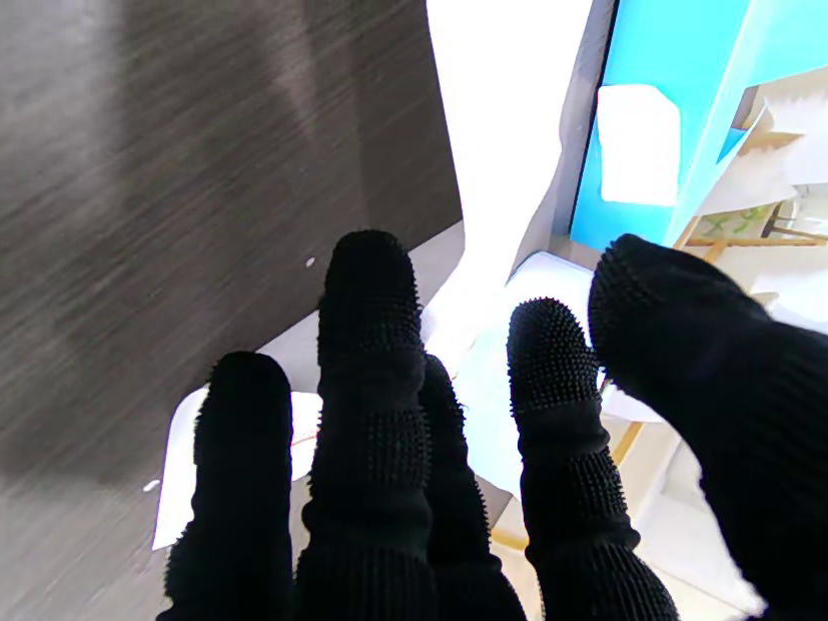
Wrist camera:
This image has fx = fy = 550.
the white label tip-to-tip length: 6.0 centimeters
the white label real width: 4.1 centimeters
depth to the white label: 28.1 centimeters
